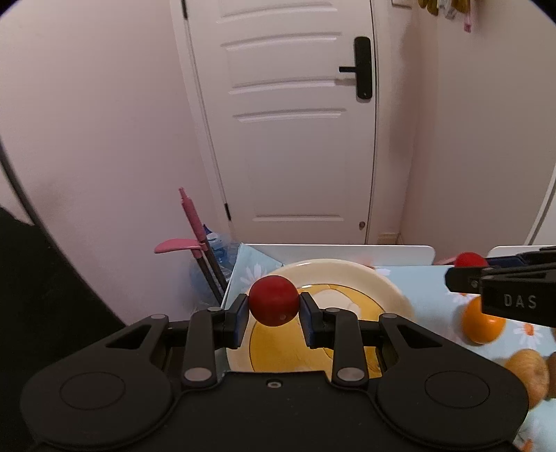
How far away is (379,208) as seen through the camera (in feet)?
4.198

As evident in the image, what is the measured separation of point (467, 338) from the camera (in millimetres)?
237

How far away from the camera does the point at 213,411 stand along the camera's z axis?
0.048 meters

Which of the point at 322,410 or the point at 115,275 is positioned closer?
the point at 322,410

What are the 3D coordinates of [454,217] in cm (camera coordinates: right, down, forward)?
(59.7, -7.9, 71.2)

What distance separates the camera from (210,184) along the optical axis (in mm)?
1314

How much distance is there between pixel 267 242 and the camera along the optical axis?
154.7cm

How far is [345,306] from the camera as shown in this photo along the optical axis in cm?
29.8

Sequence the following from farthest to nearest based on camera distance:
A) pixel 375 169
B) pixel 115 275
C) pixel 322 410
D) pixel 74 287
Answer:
pixel 375 169 → pixel 115 275 → pixel 74 287 → pixel 322 410

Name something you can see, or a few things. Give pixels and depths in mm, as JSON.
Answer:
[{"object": "plate", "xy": [382, 285], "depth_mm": 287}, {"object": "red fruit", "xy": [274, 305], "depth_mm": 137}]

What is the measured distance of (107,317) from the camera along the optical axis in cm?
40.7

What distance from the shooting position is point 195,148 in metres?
1.133

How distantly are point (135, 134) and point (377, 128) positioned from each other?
0.970 meters

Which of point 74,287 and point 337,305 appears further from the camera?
point 74,287

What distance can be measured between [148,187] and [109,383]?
0.898 m

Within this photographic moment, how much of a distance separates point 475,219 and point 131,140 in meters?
1.073

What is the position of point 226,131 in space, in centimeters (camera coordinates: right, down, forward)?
(-22.7, -50.8, 112.2)

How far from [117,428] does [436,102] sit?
1.069 meters
